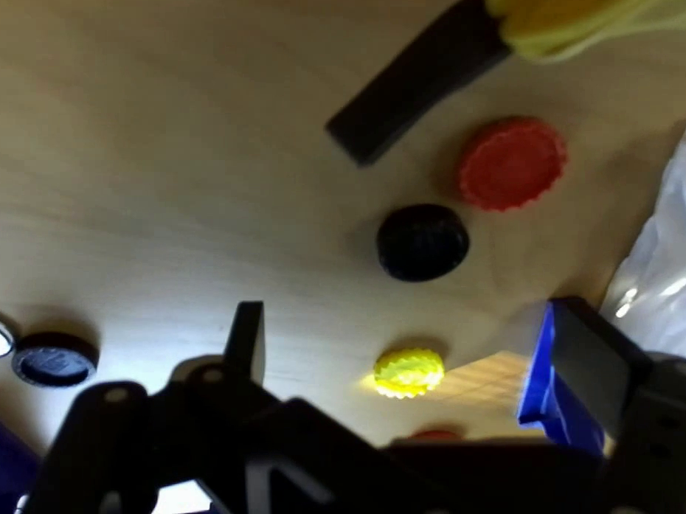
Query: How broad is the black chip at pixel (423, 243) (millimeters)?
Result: about 30 millimeters
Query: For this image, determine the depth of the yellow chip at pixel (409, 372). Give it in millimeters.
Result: about 242 millimeters
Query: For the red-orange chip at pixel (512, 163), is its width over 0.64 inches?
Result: yes
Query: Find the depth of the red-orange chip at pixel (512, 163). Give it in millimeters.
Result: about 163 millimeters
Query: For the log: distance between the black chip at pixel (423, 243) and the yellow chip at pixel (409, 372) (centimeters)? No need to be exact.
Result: about 8 centimeters
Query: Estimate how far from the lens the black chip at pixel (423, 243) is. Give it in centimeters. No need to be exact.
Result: about 18 centimeters
